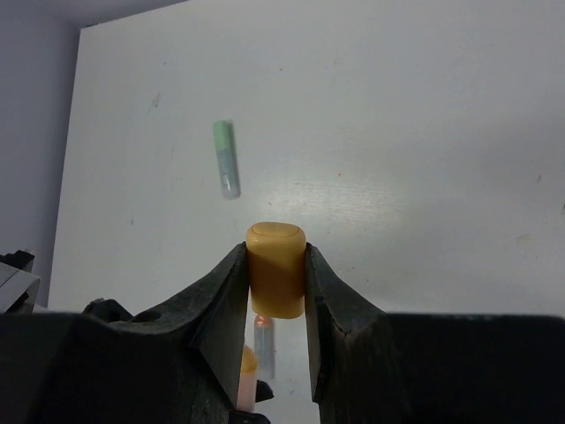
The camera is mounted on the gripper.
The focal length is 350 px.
Q: Depth to the point at x=307, y=47, please. Give it in meters.
A: 0.484 m
Q: i need the depth for the point at x=136, y=344
Give it in meters.
A: 0.045 m
Q: dist the point at x=529, y=219 to the point at x=205, y=204? Give it in meters.
A: 0.423 m
Q: depth of the point at x=187, y=344
Give it in meters.
A: 0.061 m
Q: Estimate how far from the lens the point at x=205, y=204 is. Give it in meters.
A: 0.542 m
Q: Estimate the camera's range to the point at x=56, y=71. Give it in meters.
A: 0.716 m
Q: What's the depth of the point at x=529, y=219 in this frame? Give it in meters.
A: 0.356 m
Q: Give the depth of the point at x=17, y=82 relative to the camera. Give it in meters.
A: 0.655 m
